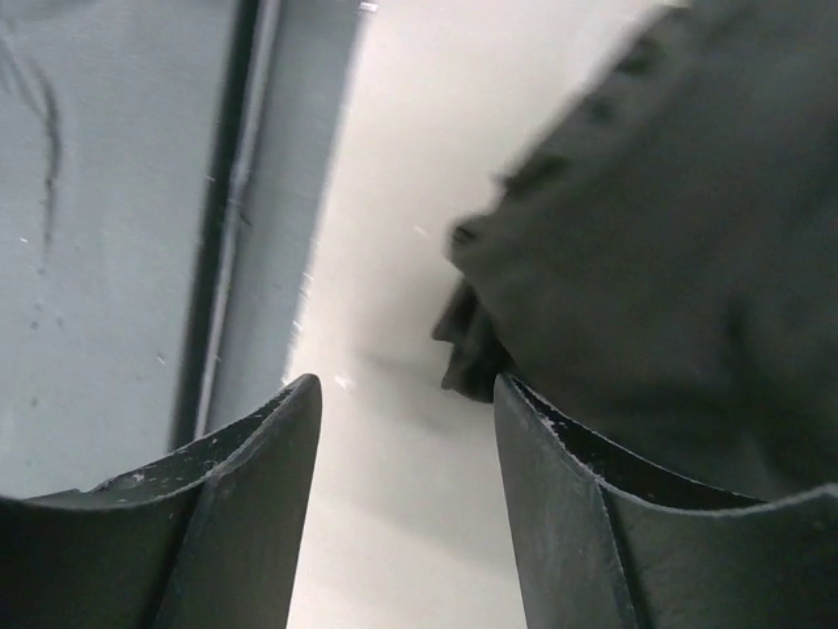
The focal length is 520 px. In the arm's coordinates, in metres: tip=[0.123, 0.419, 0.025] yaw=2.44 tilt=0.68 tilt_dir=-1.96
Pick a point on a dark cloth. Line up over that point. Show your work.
Dark cloth: at (650, 267)
Where the gripper would land: (421, 367)
Offset right in the image ≈ 0.064 m
Offset up in the image ≈ 0.037 m
Image right, in the arm's axes = (cos(yaw), sin(yaw)) = (cos(2.44), sin(2.44)) = (-0.764, 0.645)
Image up, in the arm's axes = (-sin(yaw), cos(yaw)) = (-0.645, -0.764)
Move = offset right × image right + offset up × image up = 0.064 × (-0.764, 0.645) + 0.037 × (-0.645, -0.764) = (-0.073, 0.013) m
Target = tip + move = (0.123, 0.419) + (-0.073, 0.013) = (0.050, 0.432) m
Length of the move = √((-0.073)² + 0.013²) = 0.074 m
Lined up before the move (within 0.02 m)? 0.074 ≥ 0.02, so no
